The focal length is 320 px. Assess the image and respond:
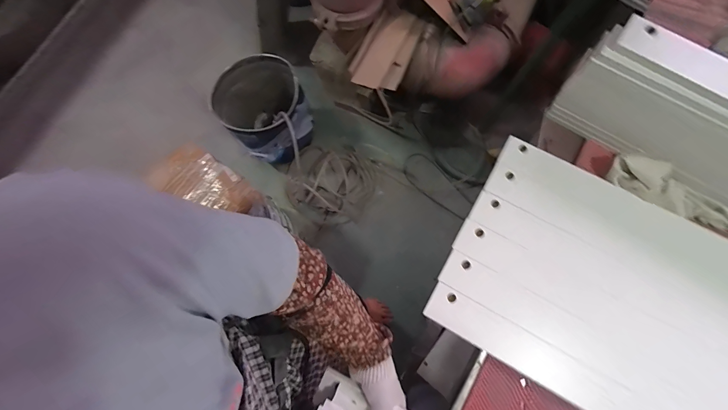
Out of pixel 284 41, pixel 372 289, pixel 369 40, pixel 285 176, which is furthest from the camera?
pixel 284 41

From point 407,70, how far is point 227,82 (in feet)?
2.108

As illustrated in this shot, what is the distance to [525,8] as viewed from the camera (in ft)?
3.739

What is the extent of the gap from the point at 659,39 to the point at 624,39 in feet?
0.154

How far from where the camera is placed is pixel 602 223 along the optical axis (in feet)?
1.823

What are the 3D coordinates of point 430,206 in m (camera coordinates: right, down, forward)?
(0.265, 0.004, 1.291)

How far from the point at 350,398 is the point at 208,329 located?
0.335m

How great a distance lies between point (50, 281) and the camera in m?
0.135

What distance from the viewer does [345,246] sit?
1.292 metres

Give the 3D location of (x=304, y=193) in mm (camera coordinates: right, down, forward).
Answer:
(-238, -44, 1287)

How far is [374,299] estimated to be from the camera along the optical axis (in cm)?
121.3

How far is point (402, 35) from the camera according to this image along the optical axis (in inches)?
40.08

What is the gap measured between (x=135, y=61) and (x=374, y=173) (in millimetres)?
1336

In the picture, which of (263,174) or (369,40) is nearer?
(369,40)

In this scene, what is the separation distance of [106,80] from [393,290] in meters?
1.720

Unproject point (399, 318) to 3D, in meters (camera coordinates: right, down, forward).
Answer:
(0.132, 0.416, 1.188)

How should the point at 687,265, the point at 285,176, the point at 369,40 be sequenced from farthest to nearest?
the point at 285,176 > the point at 369,40 > the point at 687,265

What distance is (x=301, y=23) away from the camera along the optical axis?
1.491 meters

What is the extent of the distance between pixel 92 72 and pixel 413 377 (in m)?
1.957

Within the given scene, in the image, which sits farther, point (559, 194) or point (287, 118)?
point (287, 118)

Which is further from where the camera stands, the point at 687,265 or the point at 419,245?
the point at 419,245

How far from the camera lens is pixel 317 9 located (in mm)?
1019

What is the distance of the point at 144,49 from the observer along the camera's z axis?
5.107 ft
